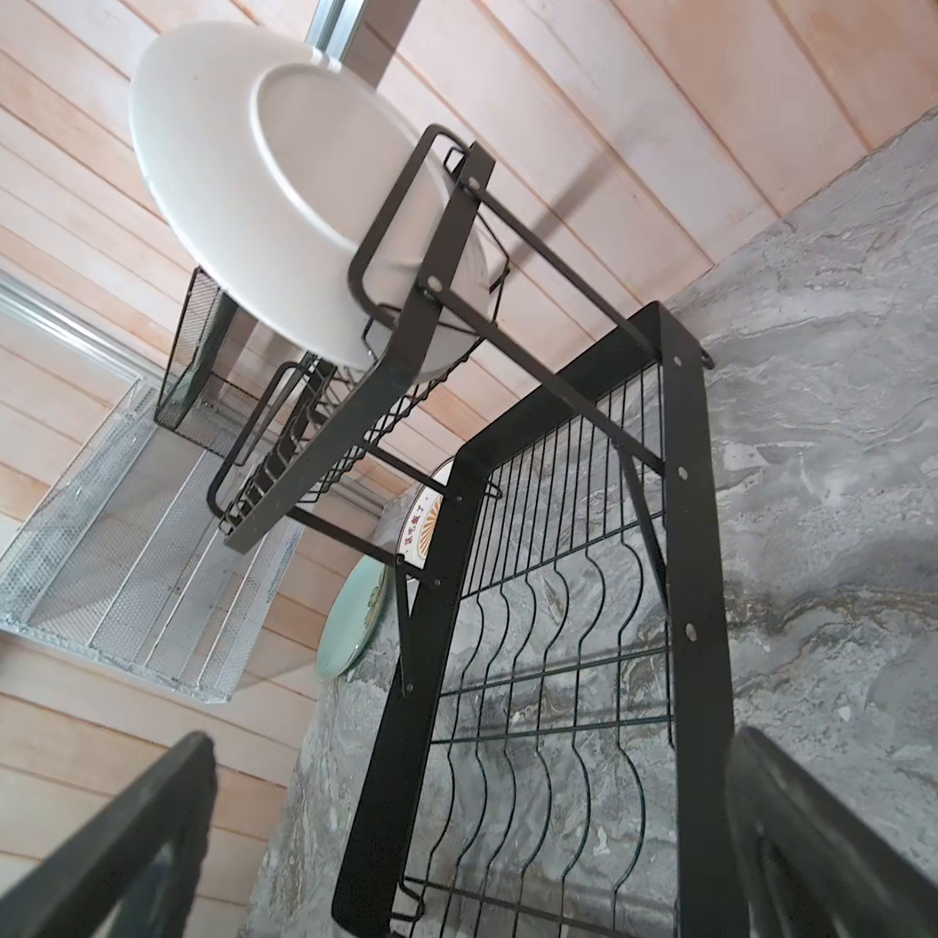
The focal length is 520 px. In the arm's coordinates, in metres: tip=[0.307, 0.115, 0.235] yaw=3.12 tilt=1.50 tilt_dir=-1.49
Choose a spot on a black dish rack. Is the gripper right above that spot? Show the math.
Black dish rack: at (566, 569)
Going straight down, the gripper lands: right of the picture
Error right in the picture ≈ -0.130 m
Error up in the picture ≈ 0.279 m
Picture right, in the arm's axes = (cos(yaw), sin(yaw)) = (cos(3.12), sin(3.12)) = (-1.000, 0.022)
Picture up, in the arm's axes = (-sin(yaw), cos(yaw)) = (-0.022, -1.000)
Move = error right * picture right + error up * picture up = -0.130 * (-1.000, 0.022) + 0.279 * (-0.022, -1.000) = (0.124, -0.282) m
Goal = tip + move = (0.307, 0.115) + (0.124, -0.282) = (0.431, -0.167) m
Length of the move = sqrt(0.124^2 + (-0.282)^2) = 0.308 m
Lined up (within 0.02 m)? 0.308 >= 0.02, so no
